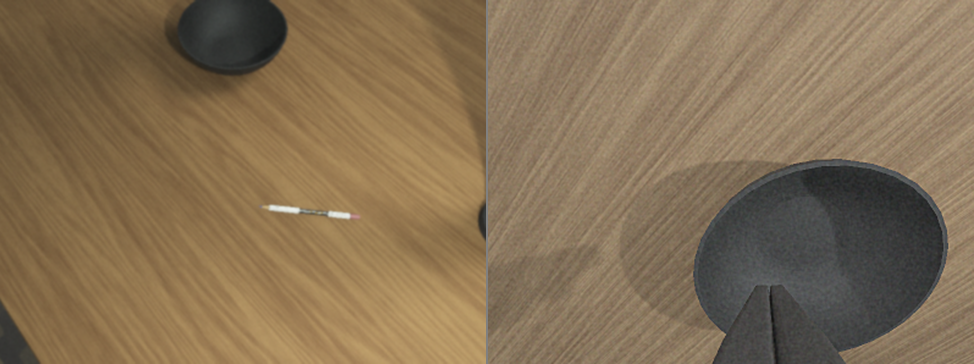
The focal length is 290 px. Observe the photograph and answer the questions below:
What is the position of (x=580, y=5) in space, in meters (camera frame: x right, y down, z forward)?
(-0.087, -0.102, 0.176)

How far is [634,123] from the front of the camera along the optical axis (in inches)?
8.09

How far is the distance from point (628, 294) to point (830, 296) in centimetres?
18.7

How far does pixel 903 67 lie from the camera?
7.34 inches

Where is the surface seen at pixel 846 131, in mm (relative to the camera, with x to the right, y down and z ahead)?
(84, -36, 205)

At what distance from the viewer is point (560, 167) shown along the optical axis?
0.220m

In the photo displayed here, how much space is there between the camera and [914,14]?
0.569 ft

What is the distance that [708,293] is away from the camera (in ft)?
0.685

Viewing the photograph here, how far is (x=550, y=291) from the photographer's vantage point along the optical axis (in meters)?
0.274

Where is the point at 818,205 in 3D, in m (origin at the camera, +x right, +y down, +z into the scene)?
(0.070, 0.019, 0.227)

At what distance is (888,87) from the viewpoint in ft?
0.629

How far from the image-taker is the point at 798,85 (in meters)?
0.193

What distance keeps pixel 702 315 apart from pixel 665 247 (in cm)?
9.0

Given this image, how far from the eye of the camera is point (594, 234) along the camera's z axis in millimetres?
246

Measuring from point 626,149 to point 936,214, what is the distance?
0.210 meters
